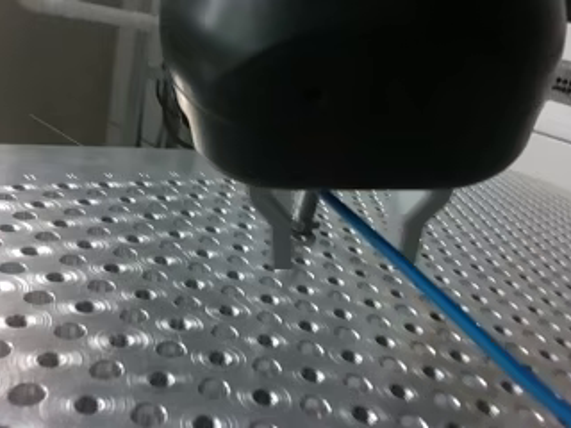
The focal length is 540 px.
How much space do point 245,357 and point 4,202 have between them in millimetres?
129

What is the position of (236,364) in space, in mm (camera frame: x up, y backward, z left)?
(-44, -158, 14)

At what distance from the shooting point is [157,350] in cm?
15.6

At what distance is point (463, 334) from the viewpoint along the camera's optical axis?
0.691 ft

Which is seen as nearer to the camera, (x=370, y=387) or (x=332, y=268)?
(x=370, y=387)

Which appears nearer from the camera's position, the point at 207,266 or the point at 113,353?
the point at 113,353

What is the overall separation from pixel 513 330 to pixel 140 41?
1.853 m

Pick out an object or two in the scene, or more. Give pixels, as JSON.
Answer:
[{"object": "cable", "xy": [454, 312]}]

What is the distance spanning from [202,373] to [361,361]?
54 mm

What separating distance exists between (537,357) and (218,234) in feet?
0.468

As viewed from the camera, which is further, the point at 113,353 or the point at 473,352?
the point at 473,352

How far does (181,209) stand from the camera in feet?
0.869

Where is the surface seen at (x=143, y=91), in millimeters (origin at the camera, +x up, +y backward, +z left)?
(430, -1947, 499)

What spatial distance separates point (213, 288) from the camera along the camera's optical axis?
19.9 cm

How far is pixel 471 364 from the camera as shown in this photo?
19.0 cm

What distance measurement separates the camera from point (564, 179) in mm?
1041

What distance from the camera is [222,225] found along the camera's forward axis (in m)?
0.258

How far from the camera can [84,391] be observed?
134mm
